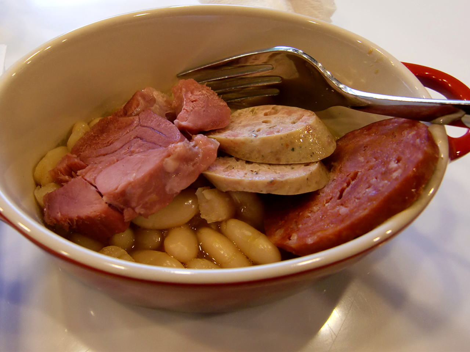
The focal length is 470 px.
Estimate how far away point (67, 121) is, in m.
0.176
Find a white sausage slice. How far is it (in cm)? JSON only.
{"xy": [276, 135], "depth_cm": 15.6}
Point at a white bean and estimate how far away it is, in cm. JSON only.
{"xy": [172, 212], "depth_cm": 15.7}
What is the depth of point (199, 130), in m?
0.168
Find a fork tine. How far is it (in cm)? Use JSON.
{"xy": [224, 73], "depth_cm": 18.3}
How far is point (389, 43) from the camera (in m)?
0.240
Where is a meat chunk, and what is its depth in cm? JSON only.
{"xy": [358, 187], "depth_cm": 14.6}
